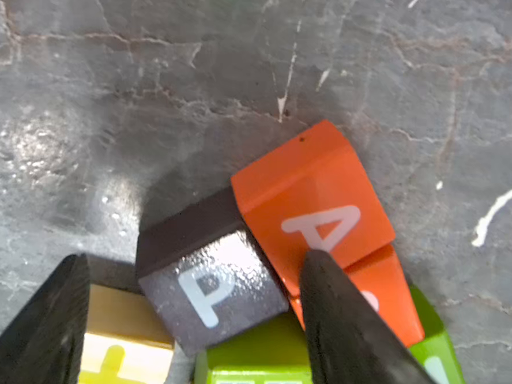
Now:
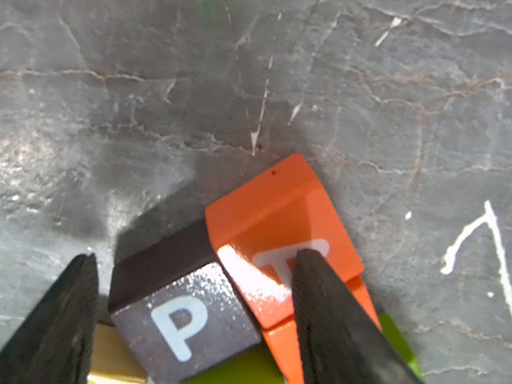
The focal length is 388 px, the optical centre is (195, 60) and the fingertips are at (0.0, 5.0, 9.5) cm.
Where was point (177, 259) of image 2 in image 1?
[203, 226]
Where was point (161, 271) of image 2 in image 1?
[188, 238]
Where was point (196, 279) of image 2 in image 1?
[223, 246]
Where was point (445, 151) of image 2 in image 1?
[480, 119]
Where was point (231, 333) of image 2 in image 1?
[258, 300]
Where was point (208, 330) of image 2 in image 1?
[235, 297]
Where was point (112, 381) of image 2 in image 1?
[138, 345]
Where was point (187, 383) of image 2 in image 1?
[214, 349]
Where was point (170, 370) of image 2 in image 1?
[197, 336]
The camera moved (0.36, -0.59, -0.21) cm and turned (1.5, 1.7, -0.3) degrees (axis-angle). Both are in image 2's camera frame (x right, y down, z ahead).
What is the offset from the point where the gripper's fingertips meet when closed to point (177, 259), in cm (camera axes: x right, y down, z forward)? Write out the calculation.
In image 1: (203, 226)
Lens distortion: small
Corrected for the turn = (203, 226) rotated by (-1.5, -1.7, 0.3) degrees = (191, 238)
Disparity in y = 238 - 259 = -21 px
Pixels from centre = 238 - 60 = 178 px
Depth = (focal length * move down - pixels from centre * move ahead) / disparity = (388 * (-0.59) - 178 * (-0.21)) / (-21) = (-228.92 - (-37.38)) / (-21) = -191.54 / (-21) = 9.1 cm
Right of the camera ~ -0.4 cm
Down from the camera ~ 4.4 cm
Offset = (right, down, depth) - fingertips = (-0.4, 4.4, 9.1) - (0.0, 5.0, 9.5) = (-0.4, -0.6, -0.4) cm
Would the fingertips close on that exact spot? yes
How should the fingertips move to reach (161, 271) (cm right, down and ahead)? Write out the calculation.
In image 1: (188, 238)
Lens distortion: small, but non-square pixels can throw off triangulation
Depth by eye ~ 9.9 cm
Right of the camera ~ -0.9 cm
Down from the camera ~ 5.0 cm
Offset = (right, down, depth) - fingertips = (-0.9, 5.0, 9.9) - (0.0, 5.0, 9.5) = (-0.9, 0.0, 0.4) cm
Would the fingertips close on that exact spot? yes
